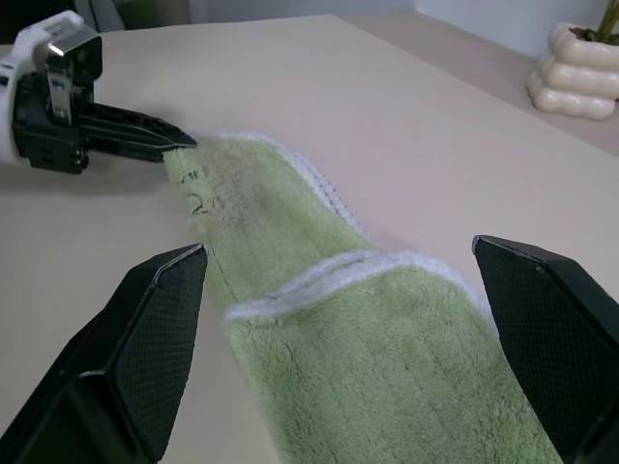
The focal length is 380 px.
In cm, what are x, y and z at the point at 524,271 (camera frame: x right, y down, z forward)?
(4.6, 0.8, 8.0)

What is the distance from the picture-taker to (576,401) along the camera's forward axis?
0.064 meters

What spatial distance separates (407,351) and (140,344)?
13.4 centimetres

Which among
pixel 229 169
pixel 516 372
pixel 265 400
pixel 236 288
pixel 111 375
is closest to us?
pixel 111 375

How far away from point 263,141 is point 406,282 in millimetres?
177

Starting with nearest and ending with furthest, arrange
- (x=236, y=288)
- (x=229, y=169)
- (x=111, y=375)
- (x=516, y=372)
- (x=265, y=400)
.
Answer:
(x=111, y=375) → (x=516, y=372) → (x=265, y=400) → (x=236, y=288) → (x=229, y=169)

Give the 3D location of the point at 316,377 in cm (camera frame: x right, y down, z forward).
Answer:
(0.5, 6.2, 16.3)

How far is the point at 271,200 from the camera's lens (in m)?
0.266

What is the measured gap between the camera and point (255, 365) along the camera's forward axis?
168 millimetres

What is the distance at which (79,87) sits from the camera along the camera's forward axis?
239 mm

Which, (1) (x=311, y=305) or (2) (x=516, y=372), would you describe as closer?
(2) (x=516, y=372)

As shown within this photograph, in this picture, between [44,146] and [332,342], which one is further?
[44,146]

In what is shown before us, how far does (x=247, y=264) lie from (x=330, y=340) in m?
0.075

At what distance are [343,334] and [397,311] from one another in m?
0.029

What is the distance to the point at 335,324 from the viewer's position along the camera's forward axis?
0.182 meters

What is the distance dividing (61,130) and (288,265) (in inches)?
6.42

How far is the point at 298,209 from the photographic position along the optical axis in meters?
0.259

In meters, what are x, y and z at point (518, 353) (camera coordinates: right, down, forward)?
(0.046, 0.026, 0.081)

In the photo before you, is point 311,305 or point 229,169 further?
point 229,169

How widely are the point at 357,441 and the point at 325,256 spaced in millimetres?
106

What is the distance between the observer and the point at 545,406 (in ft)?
0.236

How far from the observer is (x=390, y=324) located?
18.0cm

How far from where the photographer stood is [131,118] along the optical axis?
0.255 metres
